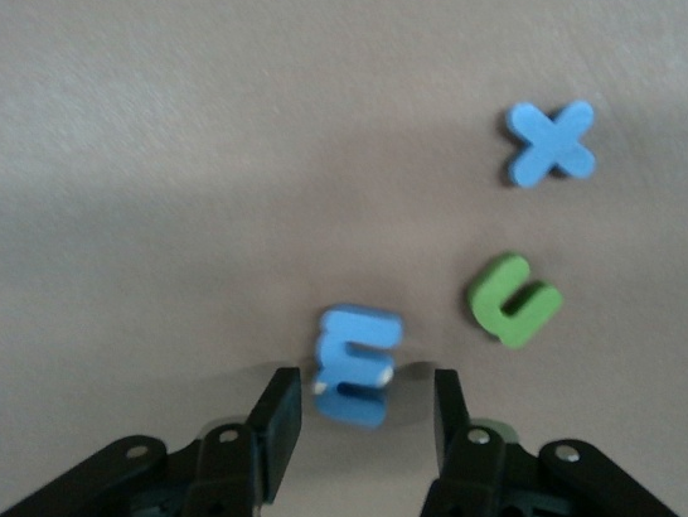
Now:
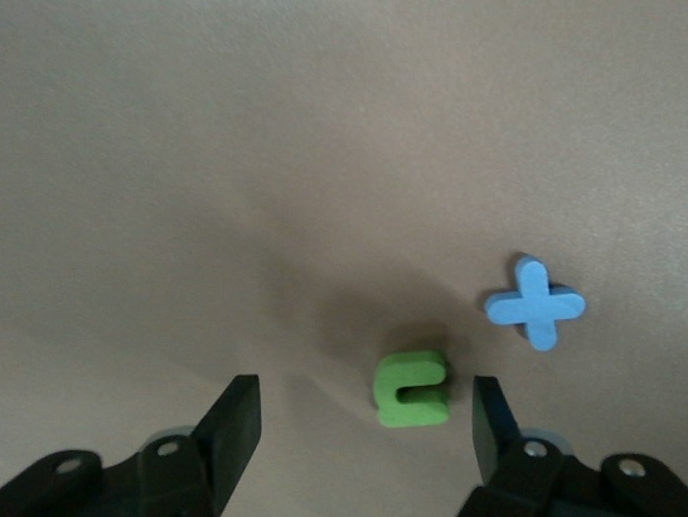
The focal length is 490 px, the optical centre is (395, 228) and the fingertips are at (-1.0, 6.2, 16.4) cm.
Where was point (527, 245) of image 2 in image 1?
[501, 101]
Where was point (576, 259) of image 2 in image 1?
[551, 77]
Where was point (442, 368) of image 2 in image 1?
[521, 259]
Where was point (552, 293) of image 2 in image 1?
[555, 120]
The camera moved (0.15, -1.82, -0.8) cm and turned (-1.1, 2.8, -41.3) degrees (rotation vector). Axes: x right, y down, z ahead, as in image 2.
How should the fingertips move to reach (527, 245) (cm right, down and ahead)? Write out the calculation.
In image 1: (501, 101)
Lens distortion: small
Corrected for the turn = (501, 101) rotated by (1.1, -2.8, 41.3) degrees = (538, 186)
Shift in y = 186 - 245 = -59 px
Pixels from centre = 186 - 228 = -42 px
Depth = (focal length × move down - pixels from centre × move ahead) / shift = (490 × (-1.82) - (-42) × (-0.8)) / (-59) = (-891.8 - 33.6) / (-59) = -925.4 / (-59) = 15.7 cm
Right of the camera = (x - centre x) × depth / focal length = (527 - 395) × 15.7 / 490 = 4.2 cm
Down from the camera = (y - centre y) × depth / focal length = (245 - 228) × 15.7 / 490 = 0.5 cm
From the fingertips = (right, down, depth) - fingertips = (4.2, 0.5, 15.7) - (-1.0, 6.2, 16.4) = (5.2, -5.7, -0.7) cm
Between the fingers? no
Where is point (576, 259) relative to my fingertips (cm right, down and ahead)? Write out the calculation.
In image 1: (551, 77)
Lens distortion: small
Corrected for the turn = (551, 77) rotated by (1.1, -2.8, 41.3) degrees = (590, 201)
Shift in y = 201 - 259 = -58 px
Pixels from centre = 201 - 228 = -27 px
Depth = (focal length × move down - pixels from centre × move ahead) / shift = (490 × (-1.82) - (-27) × (-0.8)) / (-58) = (-891.8 - 21.6) / (-58) = -913.4 / (-58) = 15.7 cm
Right of the camera = (x - centre x) × depth / focal length = (576 - 395) × 15.7 / 490 = 5.8 cm
Down from the camera = (y - centre y) × depth / focal length = (259 - 228) × 15.7 / 490 = 1.0 cm
From the fingertips = (right, down, depth) - fingertips = (5.8, 1.0, 15.7) - (-1.0, 6.2, 16.4) = (6.8, -5.2, -0.7) cm
Between the fingers? no
